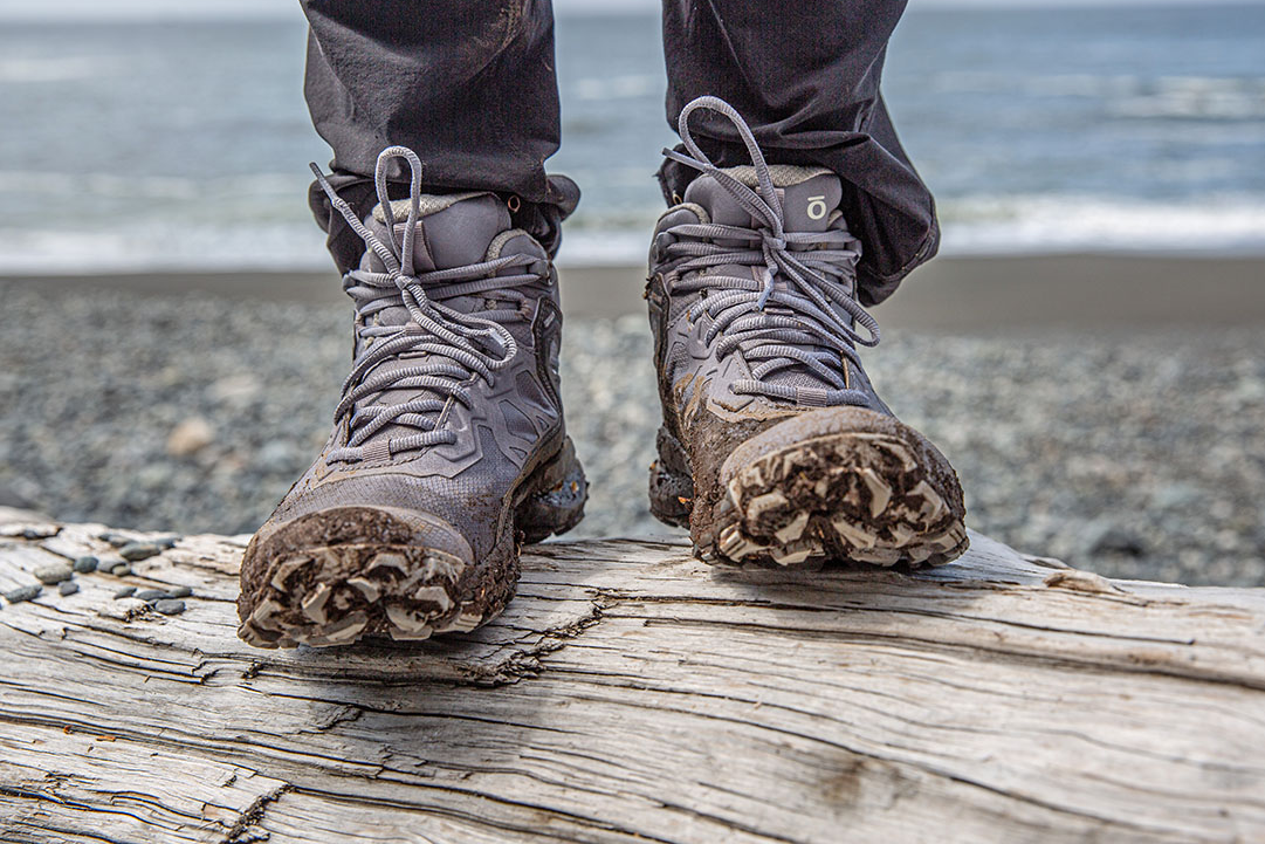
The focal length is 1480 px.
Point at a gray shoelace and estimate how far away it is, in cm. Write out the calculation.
Pixel: (747, 301)
Edges: (682, 110), (834, 402)
Apparent span = √((834 - 682)² + (402 - 110)²) = 329 px
Actual span ≈ 14.5 cm
Depth = focal length × actual span / apparent span = 1480 × 14.5 / 329 = 65.2 cm
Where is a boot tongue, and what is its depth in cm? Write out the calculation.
Pixel: (437, 253)
Edges: (378, 436), (471, 194)
Apparent span = √((471 - 378)² + (436 - 194)²) = 259 px
Actual span ≈ 11.4 cm
Depth = focal length × actual span / apparent span = 1480 × 11.4 / 259 = 65.1 cm
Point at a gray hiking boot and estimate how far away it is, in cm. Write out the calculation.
Pixel: (424, 434)
Edges: (352, 640), (496, 198)
Apparent span = √((496 - 352)² + (640 - 198)²) = 465 px
Actual span ≈ 19.7 cm
Depth = focal length × actual span / apparent span = 1480 × 19.7 / 465 = 62.7 cm
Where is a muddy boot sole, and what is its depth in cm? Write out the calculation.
Pixel: (394, 568)
Edges: (238, 610), (581, 517)
Apparent span = √((581 - 238)² + (610 - 517)²) = 355 px
Actual span ≈ 13.0 cm
Depth = focal length × actual span / apparent span = 1480 × 13.0 / 355 = 54.2 cm
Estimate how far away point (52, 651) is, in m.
0.672
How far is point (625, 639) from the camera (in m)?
0.602
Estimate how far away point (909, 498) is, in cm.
54.0
